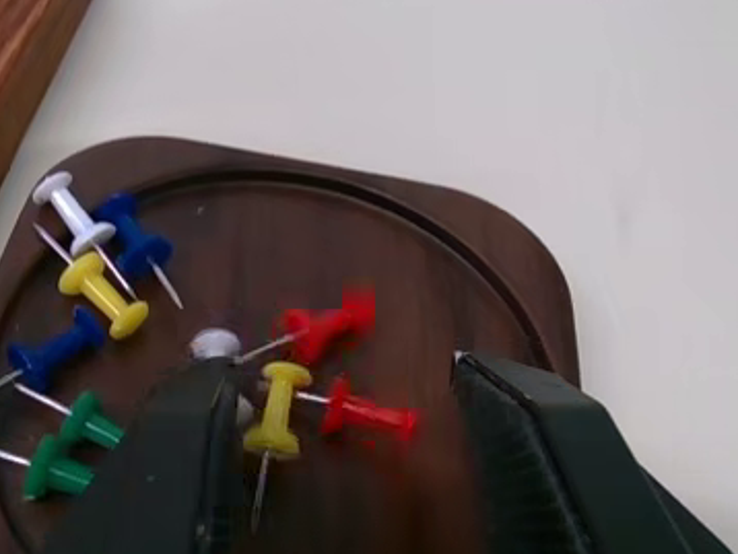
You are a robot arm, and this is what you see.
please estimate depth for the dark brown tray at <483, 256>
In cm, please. 14.6 cm
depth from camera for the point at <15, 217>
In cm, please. 13.6 cm
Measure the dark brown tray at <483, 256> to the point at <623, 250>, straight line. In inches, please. 1.6 in
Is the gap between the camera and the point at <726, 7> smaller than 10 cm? no
